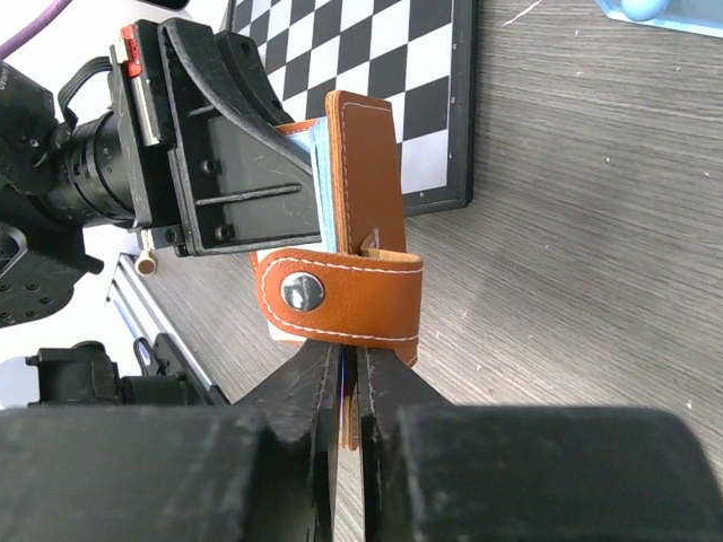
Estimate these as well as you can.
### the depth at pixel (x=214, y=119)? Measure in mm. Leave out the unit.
213

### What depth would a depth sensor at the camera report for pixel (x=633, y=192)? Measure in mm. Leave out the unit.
237

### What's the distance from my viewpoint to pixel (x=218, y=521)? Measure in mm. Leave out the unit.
33

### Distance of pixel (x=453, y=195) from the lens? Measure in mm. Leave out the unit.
287

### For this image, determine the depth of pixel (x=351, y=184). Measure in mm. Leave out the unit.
126

